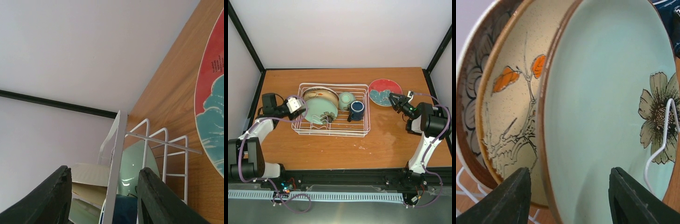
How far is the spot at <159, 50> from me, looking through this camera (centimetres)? 49.0 cm.
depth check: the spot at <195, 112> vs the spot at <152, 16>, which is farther The spot at <152, 16>.
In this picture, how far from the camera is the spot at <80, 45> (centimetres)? 52.1 cm.
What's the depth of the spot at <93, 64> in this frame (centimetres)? 60.1 cm.
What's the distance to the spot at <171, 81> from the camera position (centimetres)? 41.4 cm.
